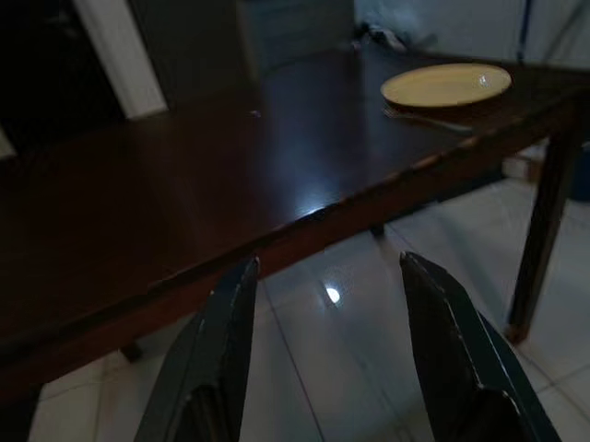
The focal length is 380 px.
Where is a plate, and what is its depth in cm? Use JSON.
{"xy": [429, 78], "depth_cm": 70.3}
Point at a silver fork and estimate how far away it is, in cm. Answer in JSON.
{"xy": [394, 114], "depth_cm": 57.5}
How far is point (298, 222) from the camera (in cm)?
38.6
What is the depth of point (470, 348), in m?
0.07
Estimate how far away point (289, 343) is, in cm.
105.1
